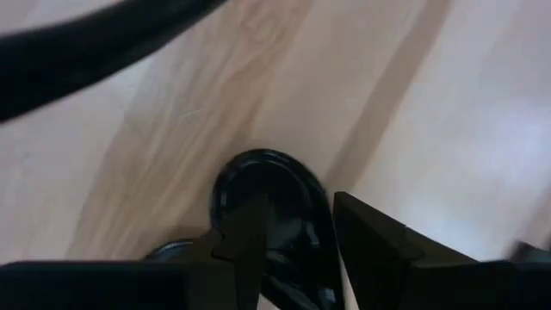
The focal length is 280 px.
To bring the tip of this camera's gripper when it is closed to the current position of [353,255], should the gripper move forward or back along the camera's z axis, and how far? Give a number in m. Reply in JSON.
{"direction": "back", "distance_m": 0.023}

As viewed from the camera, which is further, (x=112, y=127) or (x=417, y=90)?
(x=417, y=90)

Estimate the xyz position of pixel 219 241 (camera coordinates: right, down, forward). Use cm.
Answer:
(-1.4, 2.0, 6.6)

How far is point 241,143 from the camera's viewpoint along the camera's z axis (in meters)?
0.127

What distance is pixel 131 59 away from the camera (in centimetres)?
11.3

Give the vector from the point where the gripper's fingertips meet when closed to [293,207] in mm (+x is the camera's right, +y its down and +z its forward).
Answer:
(-3, 3, 13)

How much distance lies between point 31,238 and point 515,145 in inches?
9.63

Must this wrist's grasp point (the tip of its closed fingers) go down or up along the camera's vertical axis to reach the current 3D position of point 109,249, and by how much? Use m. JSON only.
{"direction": "down", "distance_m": 0.021}

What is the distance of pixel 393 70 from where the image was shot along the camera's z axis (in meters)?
0.136

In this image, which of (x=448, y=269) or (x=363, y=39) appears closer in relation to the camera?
(x=448, y=269)

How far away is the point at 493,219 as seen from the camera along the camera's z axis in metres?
0.161

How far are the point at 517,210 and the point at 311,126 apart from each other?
13.9 cm

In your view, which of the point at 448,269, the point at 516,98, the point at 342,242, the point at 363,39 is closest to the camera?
the point at 448,269

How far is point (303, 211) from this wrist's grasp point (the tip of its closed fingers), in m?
0.015

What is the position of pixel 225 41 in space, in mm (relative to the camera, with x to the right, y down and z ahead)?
(-22, -50, 119)

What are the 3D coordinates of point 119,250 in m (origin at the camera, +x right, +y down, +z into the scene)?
(-0.070, 0.041, 0.123)

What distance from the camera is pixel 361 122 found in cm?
13.6

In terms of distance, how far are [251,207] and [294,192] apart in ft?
0.121

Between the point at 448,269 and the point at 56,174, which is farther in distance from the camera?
the point at 56,174

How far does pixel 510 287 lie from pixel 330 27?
0.119m

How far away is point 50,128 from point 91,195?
31 mm

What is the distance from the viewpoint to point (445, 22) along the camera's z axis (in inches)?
5.40

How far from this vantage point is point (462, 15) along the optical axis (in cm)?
13.8

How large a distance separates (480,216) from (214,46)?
170 mm

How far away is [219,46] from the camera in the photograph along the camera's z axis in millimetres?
119

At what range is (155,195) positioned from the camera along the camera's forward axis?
123 millimetres

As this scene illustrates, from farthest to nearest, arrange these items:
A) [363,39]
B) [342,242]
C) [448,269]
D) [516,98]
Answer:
1. [516,98]
2. [363,39]
3. [342,242]
4. [448,269]
